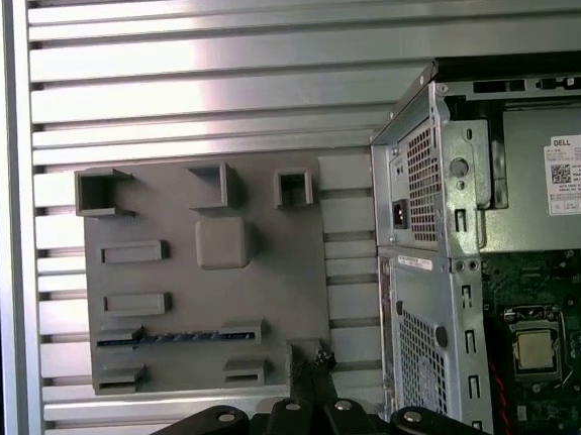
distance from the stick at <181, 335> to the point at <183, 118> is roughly 0.198 meters
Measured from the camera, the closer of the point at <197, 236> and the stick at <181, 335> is the point at <197, 236>.
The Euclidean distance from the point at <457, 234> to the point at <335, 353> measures 0.210 meters.
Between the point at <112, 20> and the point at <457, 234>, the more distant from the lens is the point at <112, 20>.
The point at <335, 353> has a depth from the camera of 0.368 meters.
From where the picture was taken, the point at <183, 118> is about 0.373 meters away.
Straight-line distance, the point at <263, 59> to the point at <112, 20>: 0.149 meters.
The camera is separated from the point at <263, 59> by 0.375 meters.
